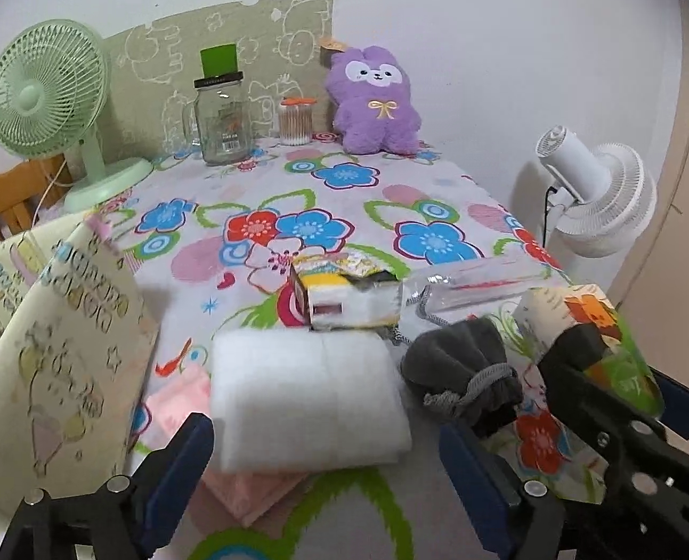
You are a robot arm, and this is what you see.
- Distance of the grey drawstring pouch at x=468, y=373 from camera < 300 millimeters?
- Yes
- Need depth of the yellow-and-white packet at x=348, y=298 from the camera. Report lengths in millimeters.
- 159 millimeters
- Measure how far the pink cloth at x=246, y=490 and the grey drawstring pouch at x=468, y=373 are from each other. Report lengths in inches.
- 4.4 inches
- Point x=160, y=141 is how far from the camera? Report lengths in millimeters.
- 524 millimeters
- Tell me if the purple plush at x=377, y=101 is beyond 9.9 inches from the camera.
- Yes
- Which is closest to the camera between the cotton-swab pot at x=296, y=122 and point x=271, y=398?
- Point x=271, y=398
